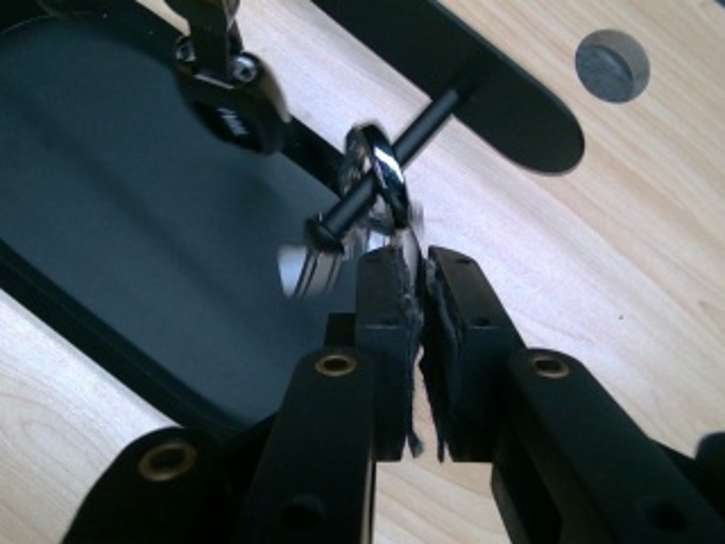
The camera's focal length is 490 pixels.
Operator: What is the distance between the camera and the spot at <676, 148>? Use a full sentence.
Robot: The spot at <676, 148> sits 30 cm from the camera.
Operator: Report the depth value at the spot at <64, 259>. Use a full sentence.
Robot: In this image, the depth of the spot at <64, 259> is roughly 27 cm.
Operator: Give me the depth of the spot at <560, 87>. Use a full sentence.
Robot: The estimated depth of the spot at <560, 87> from the camera is 30 cm.
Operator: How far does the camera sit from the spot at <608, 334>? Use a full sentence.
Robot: The spot at <608, 334> is at a depth of 28 cm.
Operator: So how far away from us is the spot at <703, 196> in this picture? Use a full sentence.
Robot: The camera sees the spot at <703, 196> at a depth of 30 cm.
